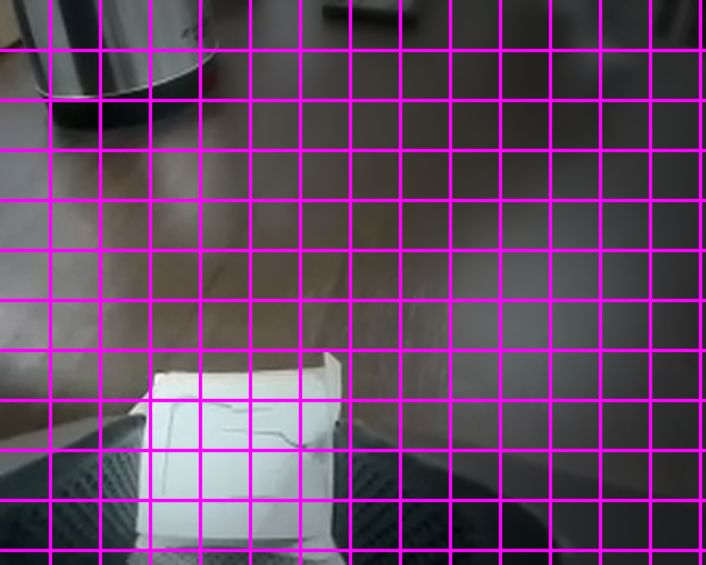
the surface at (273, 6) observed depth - 45.3 centimeters
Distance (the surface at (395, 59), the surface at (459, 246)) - 23.5 centimeters
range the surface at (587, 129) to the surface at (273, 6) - 40.9 centimeters
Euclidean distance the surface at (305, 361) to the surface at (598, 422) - 11.1 centimeters
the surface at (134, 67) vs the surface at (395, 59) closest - the surface at (134, 67)
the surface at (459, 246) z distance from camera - 19.5 centimeters
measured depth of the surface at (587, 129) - 28.9 centimeters
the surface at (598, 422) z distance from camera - 14.5 centimeters
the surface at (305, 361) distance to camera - 14.9 centimeters
